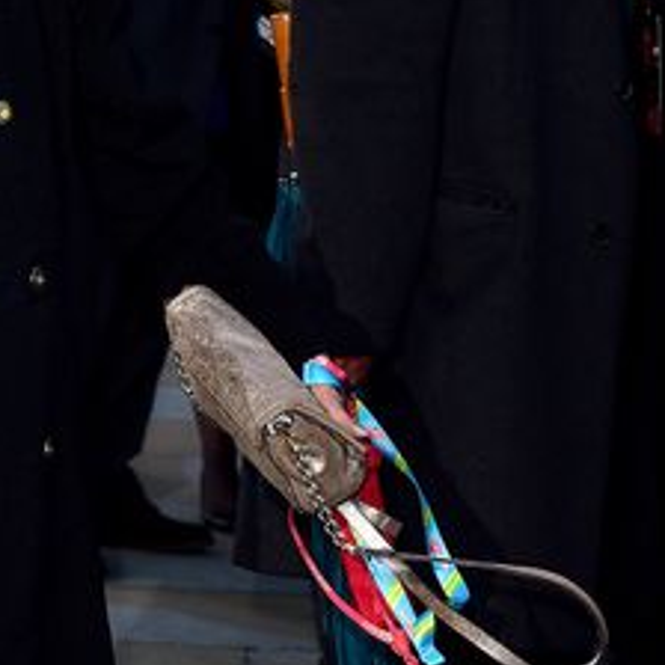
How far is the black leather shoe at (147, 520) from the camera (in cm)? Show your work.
Opposite edges: (107, 478), (204, 553)
Real size across the view ≈ 24.8 cm
Size in pixels = sqrt((204 - 107)^2 + (553 - 478)^2) = 123 px
Focal length ≈ 4000 px
Distance from the camera = focal length * real size / size in pixels = 4000 * 24.8 / 123 = 806.5 cm
